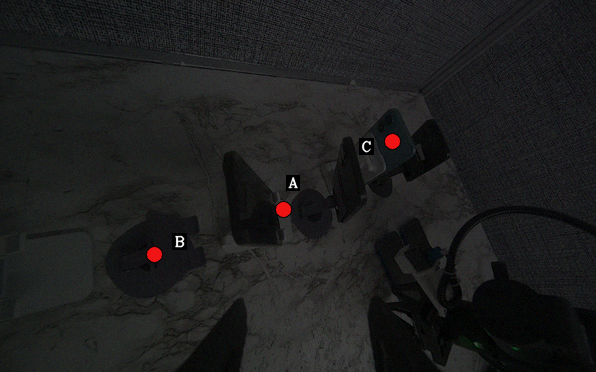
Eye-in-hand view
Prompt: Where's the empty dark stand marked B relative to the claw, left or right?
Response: left

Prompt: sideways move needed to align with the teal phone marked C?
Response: 5.1 in right

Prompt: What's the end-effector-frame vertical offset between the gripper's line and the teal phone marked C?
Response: 0.4 in up

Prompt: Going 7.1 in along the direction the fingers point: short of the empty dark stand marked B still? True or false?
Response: false

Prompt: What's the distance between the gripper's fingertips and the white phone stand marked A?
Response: ~10.2 in

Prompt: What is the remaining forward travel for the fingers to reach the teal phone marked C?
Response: ~9.5 in

